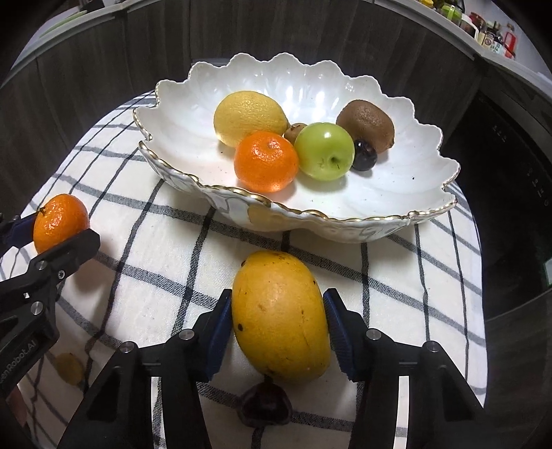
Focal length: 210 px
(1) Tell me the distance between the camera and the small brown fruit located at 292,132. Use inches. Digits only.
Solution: 6.7
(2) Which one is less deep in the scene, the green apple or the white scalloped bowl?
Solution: green apple
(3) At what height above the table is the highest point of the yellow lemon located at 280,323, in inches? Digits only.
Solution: 1.3
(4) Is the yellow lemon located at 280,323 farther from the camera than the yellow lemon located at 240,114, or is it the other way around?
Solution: yellow lemon located at 240,114
